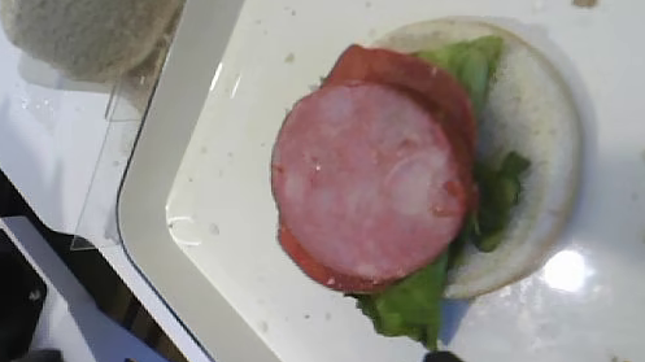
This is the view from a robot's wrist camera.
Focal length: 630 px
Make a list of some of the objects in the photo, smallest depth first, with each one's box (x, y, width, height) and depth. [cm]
- white bread bun: [380, 19, 203, 279], 18.5 cm
- pink sausage slice: [271, 82, 198, 210], 18.7 cm
- green lettuce leaf: [354, 36, 175, 314], 21.2 cm

